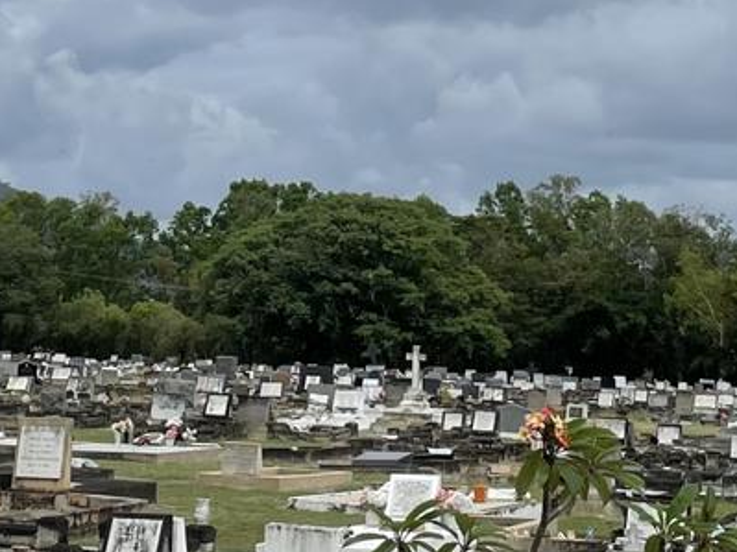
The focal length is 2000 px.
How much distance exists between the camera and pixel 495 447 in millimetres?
39799

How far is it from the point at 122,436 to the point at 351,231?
132ft

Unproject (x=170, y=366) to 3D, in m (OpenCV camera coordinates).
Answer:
(-6.93, 3.19, 70.18)

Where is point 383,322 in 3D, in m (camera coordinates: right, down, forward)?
(0.59, 1.84, 79.16)

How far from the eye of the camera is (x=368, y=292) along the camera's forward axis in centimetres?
7957

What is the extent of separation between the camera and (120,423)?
136 feet

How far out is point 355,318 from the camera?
79.9 m

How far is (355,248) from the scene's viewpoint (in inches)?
3143

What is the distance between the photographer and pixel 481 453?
3877 centimetres

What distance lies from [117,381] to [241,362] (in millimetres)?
19444

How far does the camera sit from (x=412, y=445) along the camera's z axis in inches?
1577

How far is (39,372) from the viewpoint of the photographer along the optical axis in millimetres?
57173

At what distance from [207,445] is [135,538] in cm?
1945

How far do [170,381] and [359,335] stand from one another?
84.8 feet

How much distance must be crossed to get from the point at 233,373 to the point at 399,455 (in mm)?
24761

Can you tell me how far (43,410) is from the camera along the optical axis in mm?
46999

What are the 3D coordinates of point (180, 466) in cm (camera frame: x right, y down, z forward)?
(-339, 343, 3589)

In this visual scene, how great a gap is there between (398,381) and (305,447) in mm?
23655
